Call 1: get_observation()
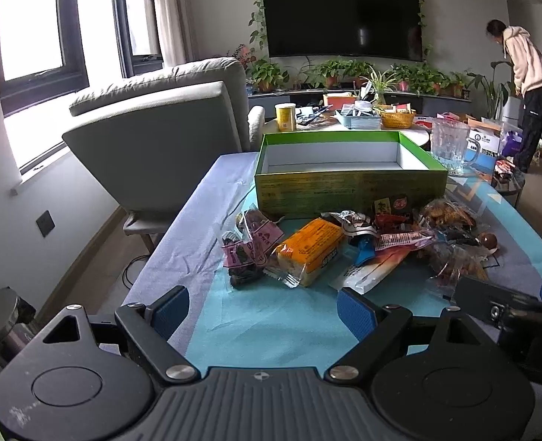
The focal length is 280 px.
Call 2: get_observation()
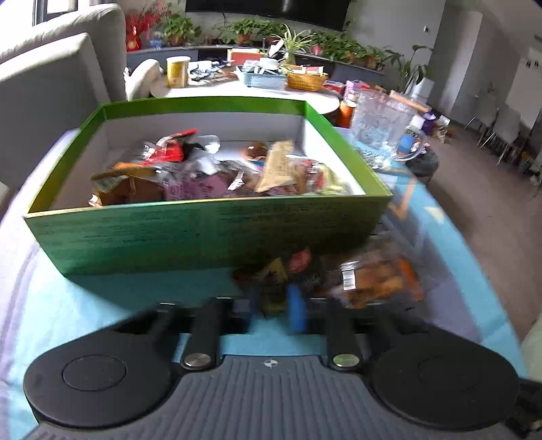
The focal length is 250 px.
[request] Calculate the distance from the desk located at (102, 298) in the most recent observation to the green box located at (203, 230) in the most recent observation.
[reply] 99 mm
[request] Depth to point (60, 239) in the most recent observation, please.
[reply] 132 mm
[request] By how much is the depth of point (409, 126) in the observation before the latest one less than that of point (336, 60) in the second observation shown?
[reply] 989 mm
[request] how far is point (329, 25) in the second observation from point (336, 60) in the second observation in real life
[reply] 431 mm
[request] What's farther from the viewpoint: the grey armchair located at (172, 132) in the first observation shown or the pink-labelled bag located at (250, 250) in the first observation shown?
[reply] the grey armchair
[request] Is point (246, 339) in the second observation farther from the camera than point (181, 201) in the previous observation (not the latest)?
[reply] no
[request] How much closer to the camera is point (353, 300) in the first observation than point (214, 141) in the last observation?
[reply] 102 mm
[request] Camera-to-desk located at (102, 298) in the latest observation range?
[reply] 156 mm
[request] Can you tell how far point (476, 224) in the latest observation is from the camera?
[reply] 1308 mm
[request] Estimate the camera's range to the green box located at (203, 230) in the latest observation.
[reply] 160 mm
